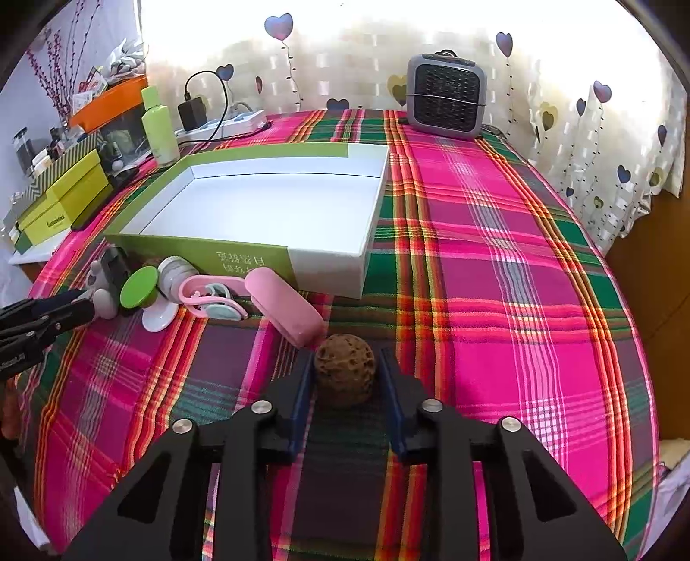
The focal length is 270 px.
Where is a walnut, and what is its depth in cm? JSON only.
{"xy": [343, 361], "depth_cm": 10.5}
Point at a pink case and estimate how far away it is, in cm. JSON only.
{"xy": [293, 316], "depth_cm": 12.4}
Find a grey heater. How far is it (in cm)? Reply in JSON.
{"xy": [446, 86], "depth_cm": 26.9}
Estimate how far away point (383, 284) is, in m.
0.158
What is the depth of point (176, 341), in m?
0.140
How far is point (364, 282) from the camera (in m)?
0.160
